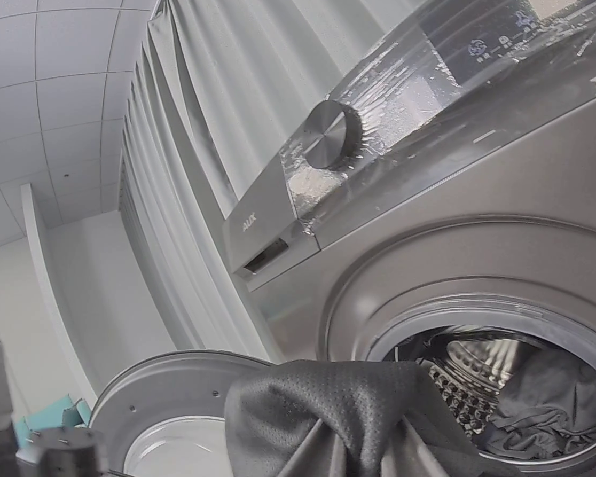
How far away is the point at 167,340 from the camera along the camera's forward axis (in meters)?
3.602

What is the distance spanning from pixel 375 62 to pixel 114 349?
13.959 ft

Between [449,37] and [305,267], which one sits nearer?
[449,37]

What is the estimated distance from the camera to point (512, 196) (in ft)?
0.468

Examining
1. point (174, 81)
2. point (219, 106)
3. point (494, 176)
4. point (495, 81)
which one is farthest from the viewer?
point (174, 81)

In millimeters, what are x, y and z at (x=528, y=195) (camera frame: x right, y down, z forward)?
(141, -30, 134)

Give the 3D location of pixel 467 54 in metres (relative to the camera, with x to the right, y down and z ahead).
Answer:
(0.099, -0.119, 0.135)

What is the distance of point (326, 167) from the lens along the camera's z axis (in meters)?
0.231

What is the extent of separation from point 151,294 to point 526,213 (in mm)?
4225

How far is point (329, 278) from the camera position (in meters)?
0.298

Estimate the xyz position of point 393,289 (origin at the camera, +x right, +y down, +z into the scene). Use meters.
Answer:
(0.090, 0.048, 0.250)

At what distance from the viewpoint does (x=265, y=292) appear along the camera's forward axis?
416 millimetres

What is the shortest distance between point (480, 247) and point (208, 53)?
1.624 metres

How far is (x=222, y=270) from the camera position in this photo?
1415mm

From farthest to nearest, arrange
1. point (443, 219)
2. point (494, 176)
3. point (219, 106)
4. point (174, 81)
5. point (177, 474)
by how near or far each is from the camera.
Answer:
point (174, 81) > point (219, 106) > point (177, 474) > point (443, 219) > point (494, 176)

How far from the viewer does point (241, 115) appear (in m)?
1.218

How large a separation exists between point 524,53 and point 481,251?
13.6 centimetres

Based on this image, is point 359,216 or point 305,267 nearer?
point 359,216

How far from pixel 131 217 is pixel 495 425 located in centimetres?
394.5

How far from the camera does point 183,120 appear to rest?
147.1cm

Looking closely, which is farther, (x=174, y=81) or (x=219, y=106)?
(x=174, y=81)

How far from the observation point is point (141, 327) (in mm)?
3514

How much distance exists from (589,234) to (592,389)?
1.029ft
